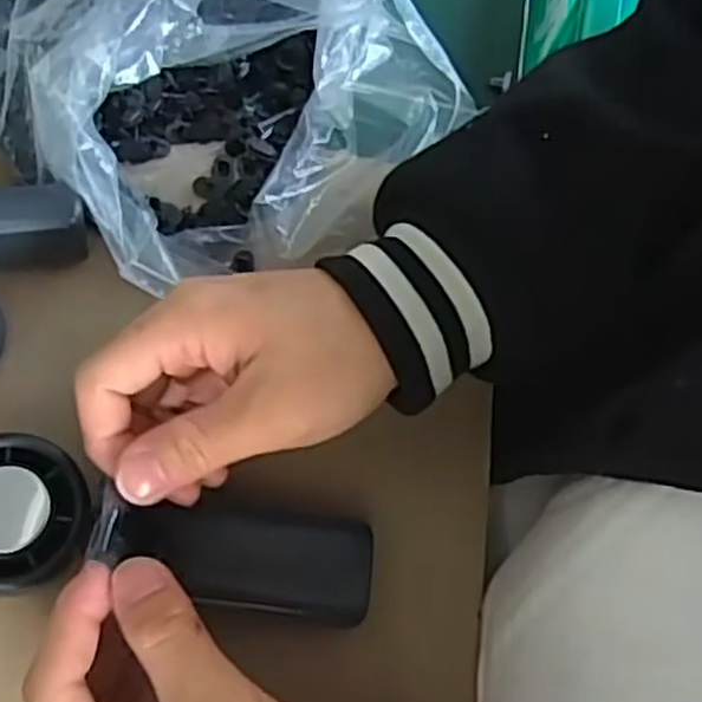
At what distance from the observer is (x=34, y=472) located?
0.964ft

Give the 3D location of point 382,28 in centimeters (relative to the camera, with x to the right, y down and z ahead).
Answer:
(1.5, -16.5, 42.0)

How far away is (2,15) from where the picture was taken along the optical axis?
1.288 feet

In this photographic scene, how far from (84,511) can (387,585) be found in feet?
0.433

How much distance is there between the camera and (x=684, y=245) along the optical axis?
0.286 m

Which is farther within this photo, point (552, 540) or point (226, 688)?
point (552, 540)

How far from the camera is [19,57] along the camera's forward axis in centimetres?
36.4

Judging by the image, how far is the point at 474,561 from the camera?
1.181 feet

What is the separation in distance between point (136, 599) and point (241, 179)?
0.211 metres

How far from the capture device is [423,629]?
35.3 centimetres

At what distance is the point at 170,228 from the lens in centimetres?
37.7

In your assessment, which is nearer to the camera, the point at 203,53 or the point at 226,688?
the point at 226,688

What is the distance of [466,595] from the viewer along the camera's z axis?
1.173 ft

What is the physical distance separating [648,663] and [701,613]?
0.021 m

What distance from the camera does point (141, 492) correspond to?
0.277 meters

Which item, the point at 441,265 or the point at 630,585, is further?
the point at 441,265

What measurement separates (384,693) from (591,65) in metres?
0.261

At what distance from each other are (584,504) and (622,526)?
27 millimetres

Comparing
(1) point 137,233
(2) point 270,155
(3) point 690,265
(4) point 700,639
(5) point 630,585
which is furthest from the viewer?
(2) point 270,155

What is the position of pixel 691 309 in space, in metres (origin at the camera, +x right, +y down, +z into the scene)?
(0.107, -0.014, 0.272)

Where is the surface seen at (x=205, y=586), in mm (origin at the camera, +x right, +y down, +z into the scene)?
(-56, 89, 318)

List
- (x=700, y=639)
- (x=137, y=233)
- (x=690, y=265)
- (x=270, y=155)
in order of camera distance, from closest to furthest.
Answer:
(x=700, y=639)
(x=690, y=265)
(x=137, y=233)
(x=270, y=155)

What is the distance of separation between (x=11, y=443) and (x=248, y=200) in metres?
0.159
